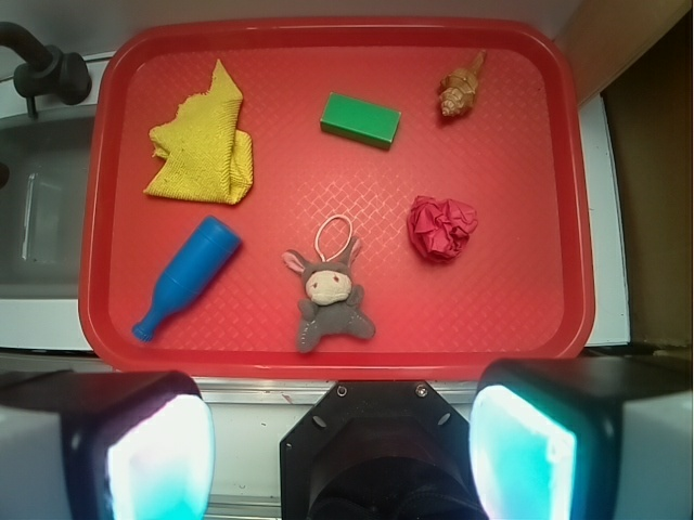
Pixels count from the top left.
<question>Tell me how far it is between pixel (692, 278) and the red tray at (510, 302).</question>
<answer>Around 13.7 cm, point to point.</answer>
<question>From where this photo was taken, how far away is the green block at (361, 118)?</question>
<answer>Estimated at 31.1 cm.</answer>
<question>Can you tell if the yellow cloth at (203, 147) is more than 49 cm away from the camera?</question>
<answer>no</answer>
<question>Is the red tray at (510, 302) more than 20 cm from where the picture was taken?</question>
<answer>yes</answer>
